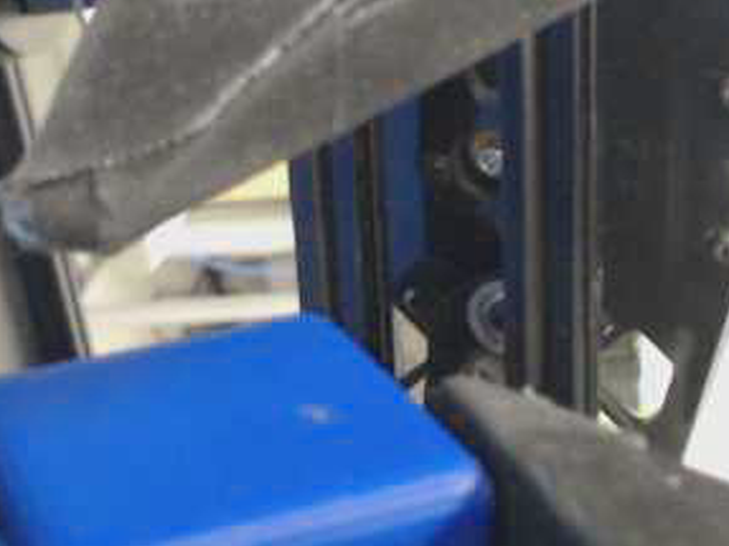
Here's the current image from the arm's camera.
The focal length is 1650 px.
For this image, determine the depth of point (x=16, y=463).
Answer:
13.5 centimetres
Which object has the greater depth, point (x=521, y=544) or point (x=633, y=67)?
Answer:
point (x=633, y=67)
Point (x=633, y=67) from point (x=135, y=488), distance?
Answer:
14.8 centimetres
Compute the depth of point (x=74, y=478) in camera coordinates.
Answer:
13.2 centimetres
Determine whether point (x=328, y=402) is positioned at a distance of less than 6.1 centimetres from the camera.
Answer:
no
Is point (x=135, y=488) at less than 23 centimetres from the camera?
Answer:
yes
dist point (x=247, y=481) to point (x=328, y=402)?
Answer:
1.4 centimetres
